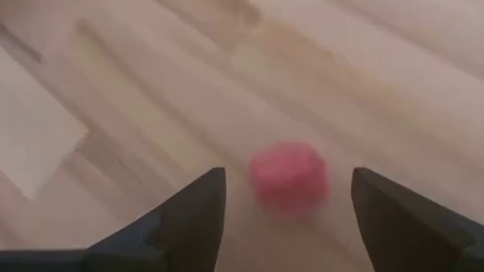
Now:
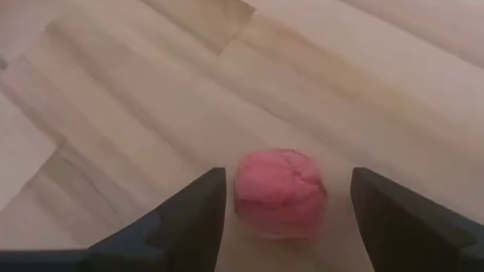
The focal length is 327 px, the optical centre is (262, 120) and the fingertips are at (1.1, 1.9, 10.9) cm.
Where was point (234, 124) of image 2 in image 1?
[249, 117]
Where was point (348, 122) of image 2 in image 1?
[351, 119]
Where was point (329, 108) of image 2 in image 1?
[333, 105]
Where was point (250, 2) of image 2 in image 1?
[259, 6]
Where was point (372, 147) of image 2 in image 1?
[372, 142]
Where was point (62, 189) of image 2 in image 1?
[96, 168]
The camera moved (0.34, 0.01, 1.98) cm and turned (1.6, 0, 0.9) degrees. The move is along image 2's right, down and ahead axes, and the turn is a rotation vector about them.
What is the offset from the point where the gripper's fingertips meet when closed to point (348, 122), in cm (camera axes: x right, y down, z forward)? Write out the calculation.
Same point in image 1: (351, 119)
Lens distortion: small
Corrected for the turn = (351, 119) rotated by (-1.6, 0, -0.9) degrees = (351, 127)
Disparity in y = 127 - 122 = 5 px, too small to triangulate
Depth: about 12.1 cm
Right of the camera = (x - centre x) * depth / focal length = (348 - 262) * 12.1 / 327 = 3.2 cm
Down from the camera = (y - centre y) * depth / focal length = (122 - 120) * 12.1 / 327 = 0.1 cm
Offset = (right, down, depth) - fingertips = (3.2, 0.1, 12.1) - (1.1, 1.9, 10.9) = (2.1, -1.8, 1.2) cm
Is that point where the fingertips would close? no
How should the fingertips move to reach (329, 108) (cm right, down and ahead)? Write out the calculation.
Same point in image 1: (333, 105)
Lens distortion: small
Corrected for the turn = (333, 105) rotated by (-1.6, 0, -0.9) degrees = (333, 113)
Disparity in y = 113 - 108 = 5 px, too small to triangulate
Depth: about 12.4 cm
Right of the camera = (x - centre x) * depth / focal length = (329 - 262) * 12.4 / 327 = 2.5 cm
Down from the camera = (y - centre y) * depth / focal length = (108 - 120) * 12.4 / 327 = -0.5 cm
Offset = (right, down, depth) - fingertips = (2.5, -0.5, 12.4) - (1.1, 1.9, 10.9) = (1.4, -2.4, 1.5) cm
Is that point where the fingertips would close? no
